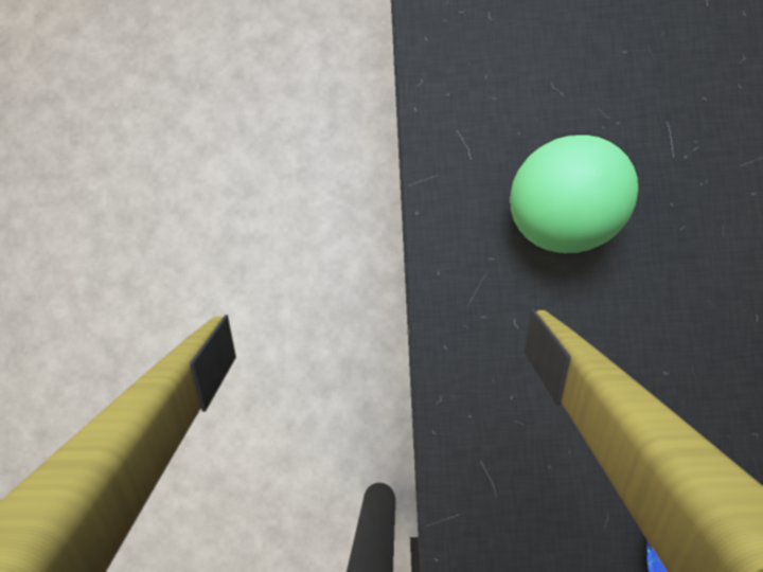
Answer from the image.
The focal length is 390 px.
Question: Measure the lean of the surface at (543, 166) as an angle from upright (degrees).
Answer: about 41 degrees

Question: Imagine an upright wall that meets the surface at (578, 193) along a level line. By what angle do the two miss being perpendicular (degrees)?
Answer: about 23 degrees

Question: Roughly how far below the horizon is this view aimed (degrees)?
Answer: about 83 degrees

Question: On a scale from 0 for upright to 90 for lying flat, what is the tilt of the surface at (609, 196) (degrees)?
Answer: about 67 degrees

